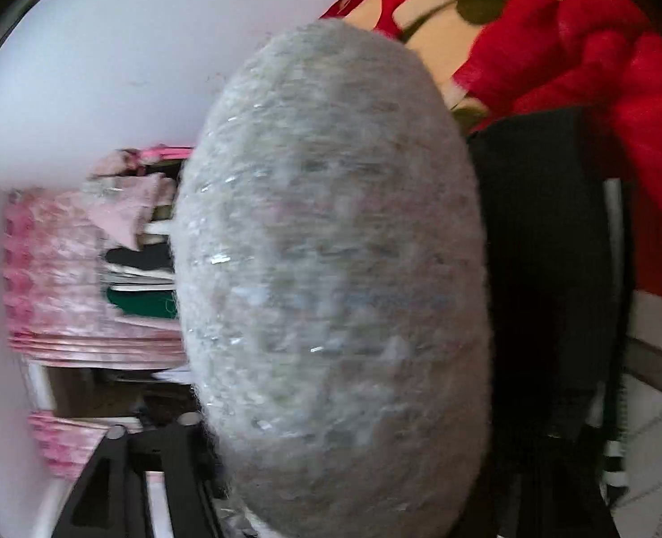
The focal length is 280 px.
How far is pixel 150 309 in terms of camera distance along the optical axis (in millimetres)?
1411

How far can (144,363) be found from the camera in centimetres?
171.1

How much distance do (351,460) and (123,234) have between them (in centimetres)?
152.6

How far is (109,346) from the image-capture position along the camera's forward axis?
1551 mm

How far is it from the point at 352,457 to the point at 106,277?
1.839 meters

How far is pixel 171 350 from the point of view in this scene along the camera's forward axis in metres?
1.786

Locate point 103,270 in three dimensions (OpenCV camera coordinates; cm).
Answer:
(-139.3, -2.9, 125.1)

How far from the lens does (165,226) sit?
120.7 cm

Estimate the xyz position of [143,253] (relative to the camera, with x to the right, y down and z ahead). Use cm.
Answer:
(-101.3, -10.6, 122.7)

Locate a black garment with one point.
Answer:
[548, 278]

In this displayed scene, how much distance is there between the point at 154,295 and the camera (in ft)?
4.621

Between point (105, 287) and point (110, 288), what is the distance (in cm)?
4.1

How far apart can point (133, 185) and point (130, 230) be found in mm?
312

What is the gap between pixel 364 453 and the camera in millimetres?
58

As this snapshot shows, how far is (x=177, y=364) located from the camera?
182.6 cm
